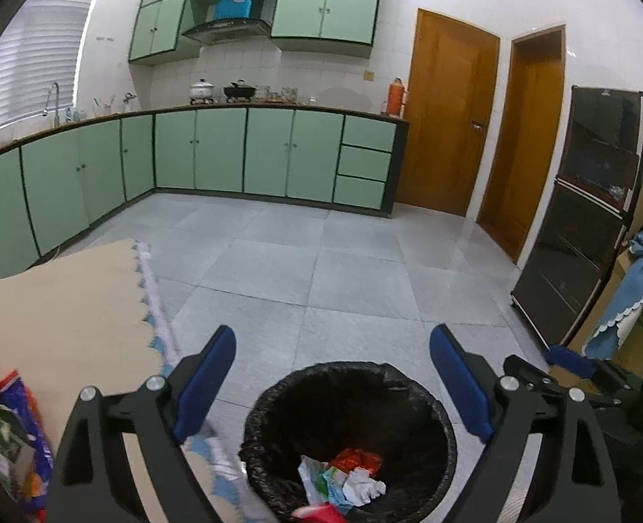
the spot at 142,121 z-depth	1.72 m
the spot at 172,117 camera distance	1.84 m
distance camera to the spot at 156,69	2.04 m
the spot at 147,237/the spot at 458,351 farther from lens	the spot at 147,237
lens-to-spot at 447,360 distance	0.09 m
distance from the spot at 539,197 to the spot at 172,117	3.16 m
